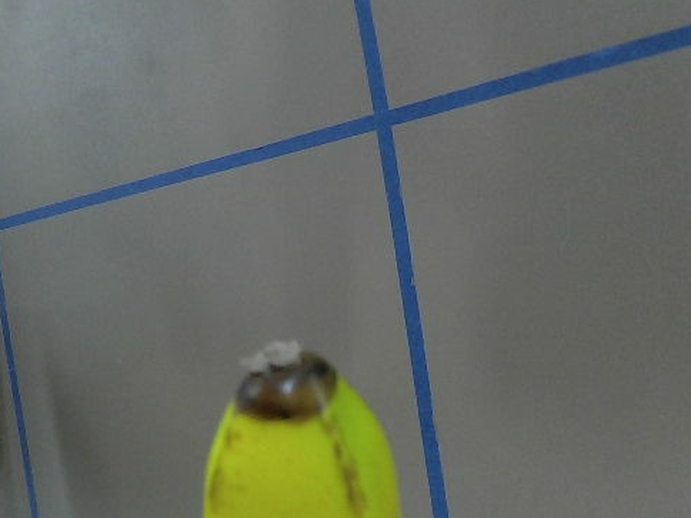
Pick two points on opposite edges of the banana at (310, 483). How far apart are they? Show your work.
Real span ≈ 3.4 cm
Edges: (204, 483), (396, 483)
Apparent span = 396 - 204 = 192 px
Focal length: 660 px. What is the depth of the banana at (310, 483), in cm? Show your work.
Distance from the camera = focal length · real span / apparent span = 660 · 3.4 / 192 = 11.7 cm
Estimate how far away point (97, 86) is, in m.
0.54
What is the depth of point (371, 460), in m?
0.11
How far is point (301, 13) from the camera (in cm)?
43.7
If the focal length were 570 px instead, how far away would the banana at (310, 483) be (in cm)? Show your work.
Distance from the camera = focal length · real span / apparent span = 570 · 3.4 / 192 = 10.1 cm
